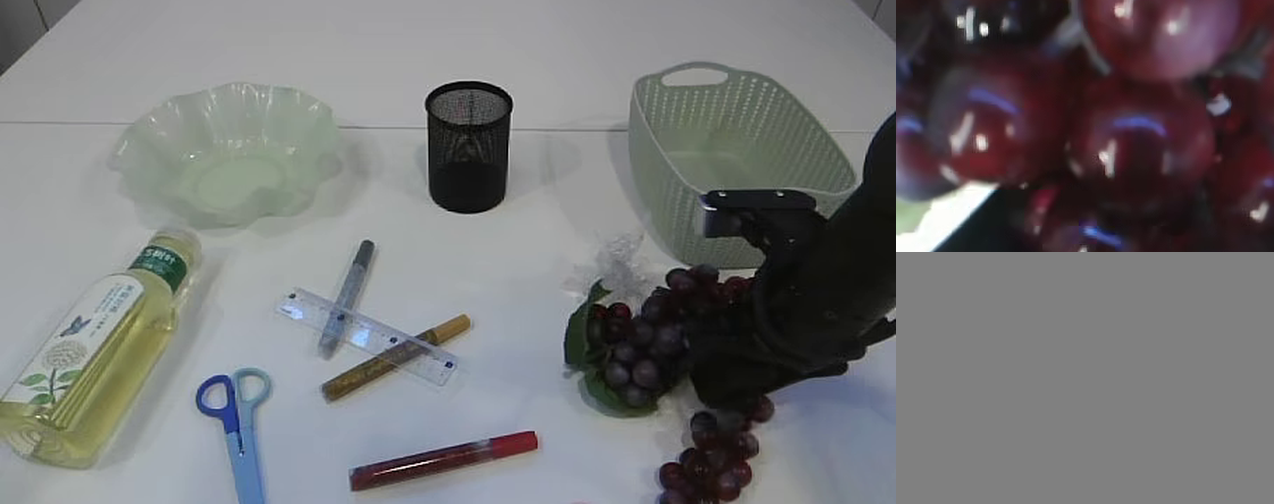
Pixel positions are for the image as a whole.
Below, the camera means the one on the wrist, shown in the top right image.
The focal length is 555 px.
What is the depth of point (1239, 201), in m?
0.093
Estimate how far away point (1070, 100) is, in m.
0.092
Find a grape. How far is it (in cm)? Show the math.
Position in the image: (1145, 53)
Edges: (1079, 4), (1241, 4)
Size in pixels = 1241 - 1079 = 162 px
Actual size ~ 2.6 cm
Distance = focal length * actual size / size in pixels = 555 * 2.6 / 162 = 8.9 cm
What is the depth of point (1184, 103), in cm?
8.8
